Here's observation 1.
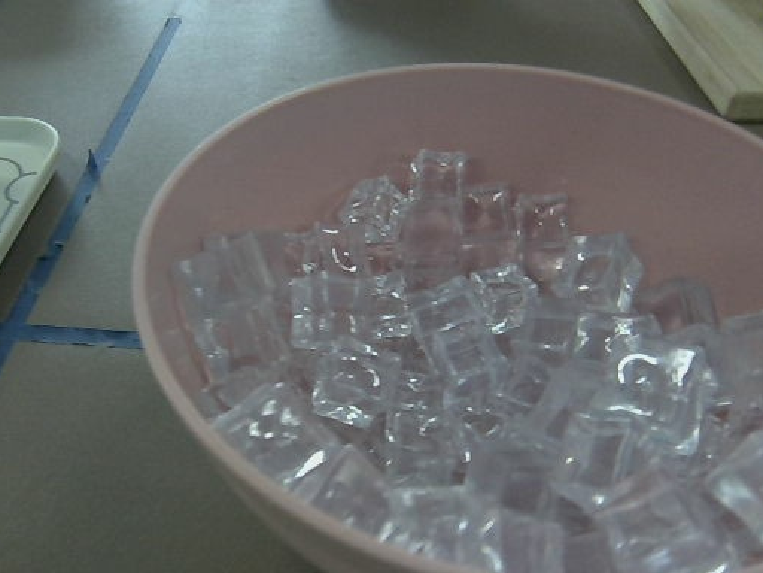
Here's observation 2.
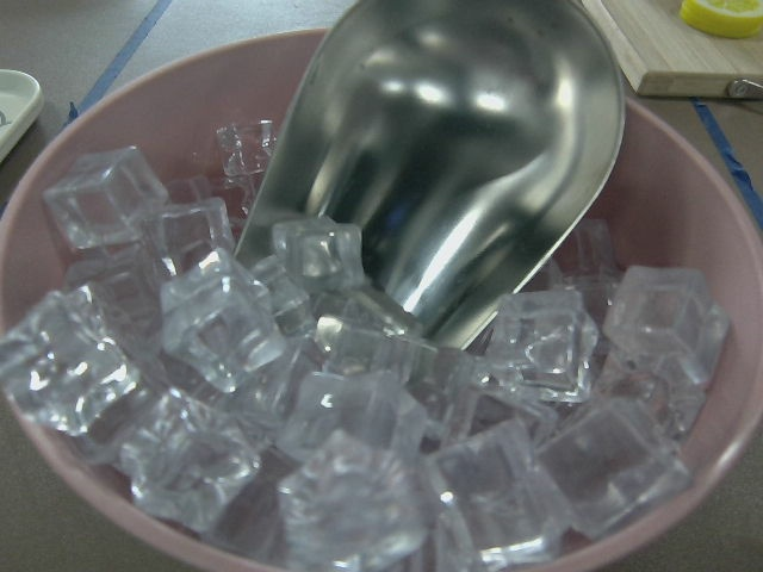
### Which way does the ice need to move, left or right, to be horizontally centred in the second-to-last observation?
left

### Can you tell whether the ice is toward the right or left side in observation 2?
left

